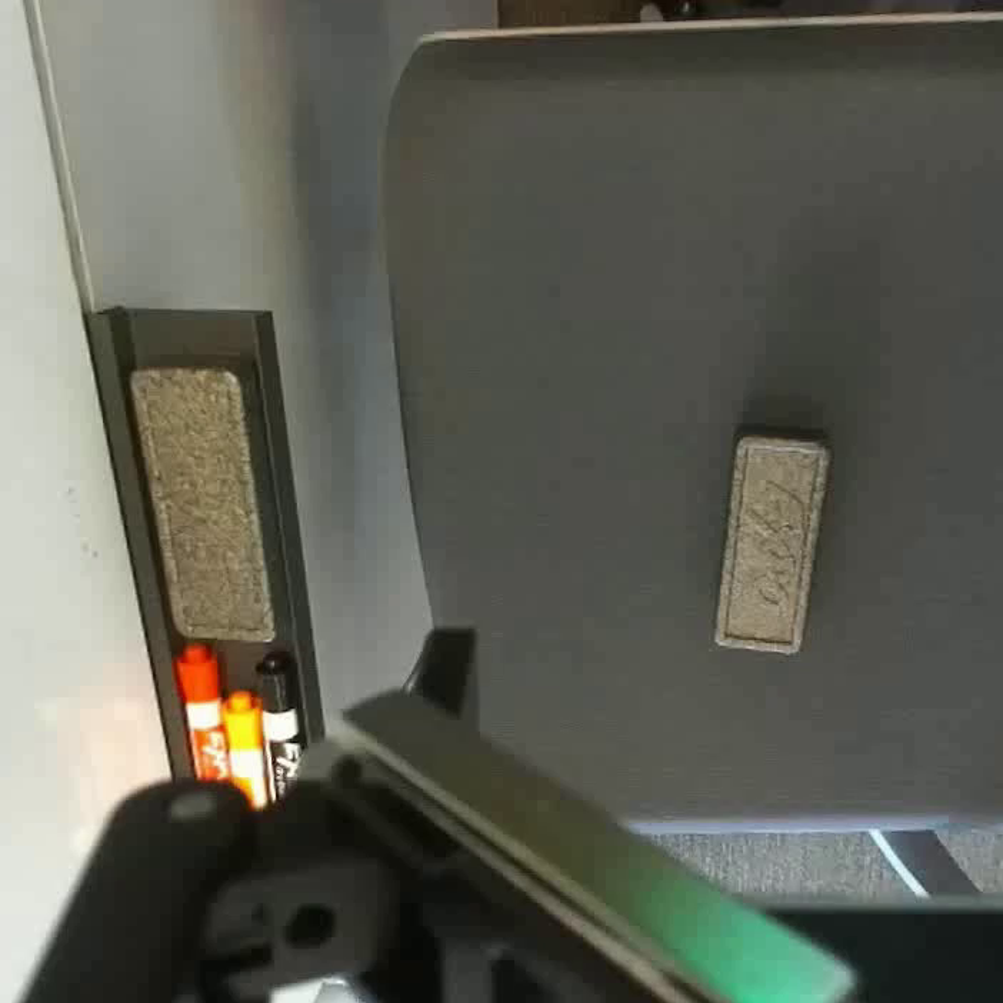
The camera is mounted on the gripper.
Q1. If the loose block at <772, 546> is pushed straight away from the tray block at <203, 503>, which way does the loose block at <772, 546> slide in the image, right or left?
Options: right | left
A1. right

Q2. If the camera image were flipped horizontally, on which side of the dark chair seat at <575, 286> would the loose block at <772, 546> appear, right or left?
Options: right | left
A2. left

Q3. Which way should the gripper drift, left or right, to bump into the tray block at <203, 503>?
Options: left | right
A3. left

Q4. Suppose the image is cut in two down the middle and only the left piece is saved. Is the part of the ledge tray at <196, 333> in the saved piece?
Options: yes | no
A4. yes

